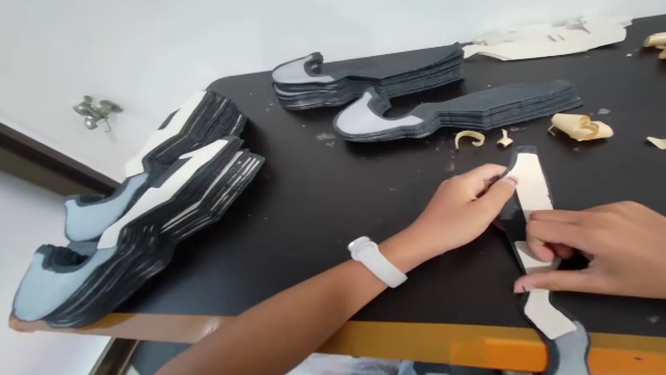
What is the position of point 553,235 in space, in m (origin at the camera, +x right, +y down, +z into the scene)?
(0.164, 0.047, 0.228)

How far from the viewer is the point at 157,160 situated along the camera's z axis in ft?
1.43

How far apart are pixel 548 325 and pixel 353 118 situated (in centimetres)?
34.2

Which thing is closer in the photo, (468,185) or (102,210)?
(468,185)

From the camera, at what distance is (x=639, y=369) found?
200 millimetres

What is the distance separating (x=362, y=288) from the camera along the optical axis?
0.858 ft

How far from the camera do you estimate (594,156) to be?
0.31 meters

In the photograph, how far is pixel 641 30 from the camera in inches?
16.37

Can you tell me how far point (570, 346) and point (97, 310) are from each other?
0.42m

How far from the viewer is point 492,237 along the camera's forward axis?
0.28 metres

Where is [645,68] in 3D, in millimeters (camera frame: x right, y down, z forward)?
(418, -210, 376)

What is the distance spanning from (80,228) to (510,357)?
1.483 ft

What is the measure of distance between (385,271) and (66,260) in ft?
1.20

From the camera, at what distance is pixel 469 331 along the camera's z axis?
24.7cm

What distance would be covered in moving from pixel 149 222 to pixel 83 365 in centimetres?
158.4

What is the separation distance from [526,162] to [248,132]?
439mm

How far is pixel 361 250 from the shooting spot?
25.7 centimetres

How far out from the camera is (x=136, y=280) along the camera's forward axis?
1.284 ft

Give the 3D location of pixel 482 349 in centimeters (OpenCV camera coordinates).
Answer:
(11.0, 15.4, 23.7)
